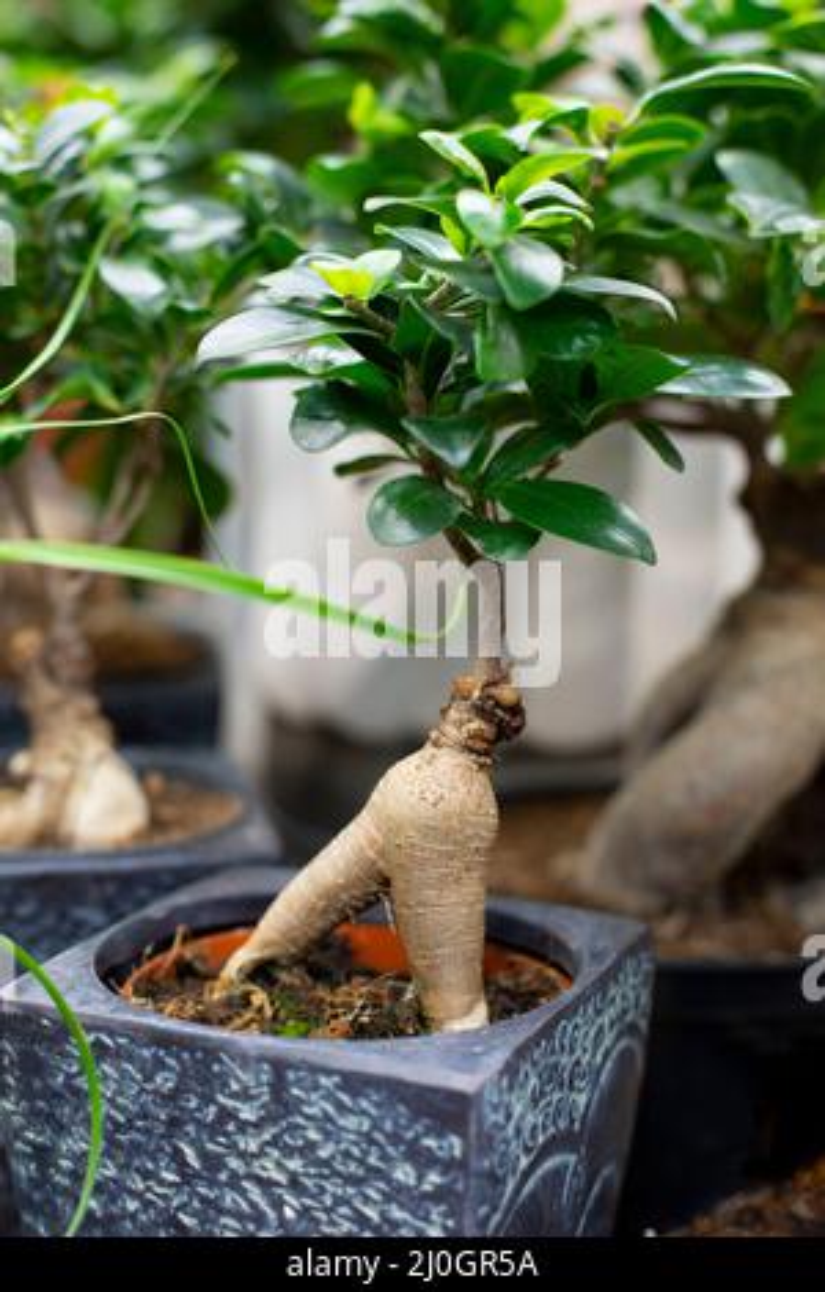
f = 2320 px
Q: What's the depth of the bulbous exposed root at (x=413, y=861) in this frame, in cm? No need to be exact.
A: 60 centimeters.
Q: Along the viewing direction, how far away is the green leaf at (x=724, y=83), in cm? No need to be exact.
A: 65 centimeters.
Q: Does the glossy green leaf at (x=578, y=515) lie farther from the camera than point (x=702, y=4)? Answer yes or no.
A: No.
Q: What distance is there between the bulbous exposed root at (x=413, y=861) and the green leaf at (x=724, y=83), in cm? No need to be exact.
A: 24 centimeters.
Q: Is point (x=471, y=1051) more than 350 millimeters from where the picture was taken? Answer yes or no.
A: Yes.
